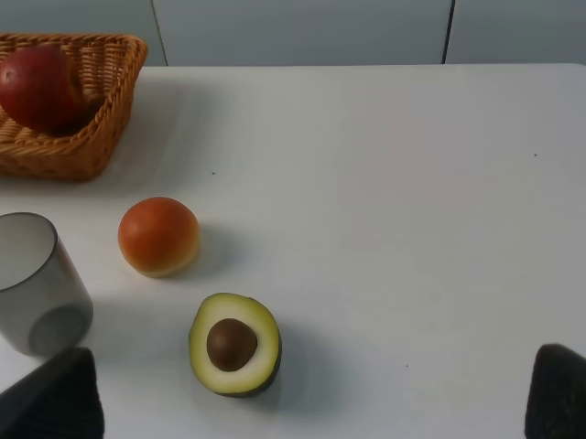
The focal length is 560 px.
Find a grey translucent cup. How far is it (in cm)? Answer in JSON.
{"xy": [46, 302], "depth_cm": 36.1}
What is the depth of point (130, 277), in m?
0.45
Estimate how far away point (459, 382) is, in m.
0.39
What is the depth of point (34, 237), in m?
0.37
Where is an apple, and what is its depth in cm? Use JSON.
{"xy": [41, 91], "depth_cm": 52.3}
